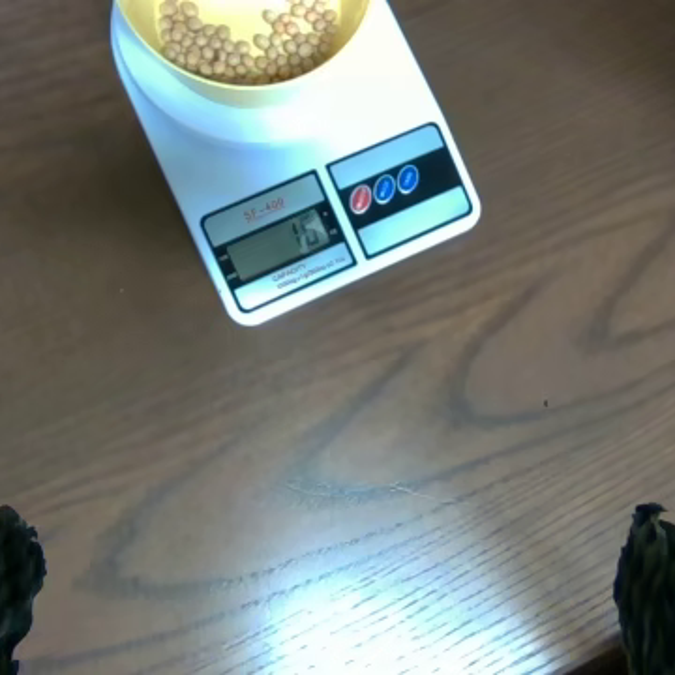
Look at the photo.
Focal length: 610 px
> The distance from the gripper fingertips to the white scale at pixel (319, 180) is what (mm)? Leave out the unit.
260
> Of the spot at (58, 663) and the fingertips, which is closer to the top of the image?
the fingertips
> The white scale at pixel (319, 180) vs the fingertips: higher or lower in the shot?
higher
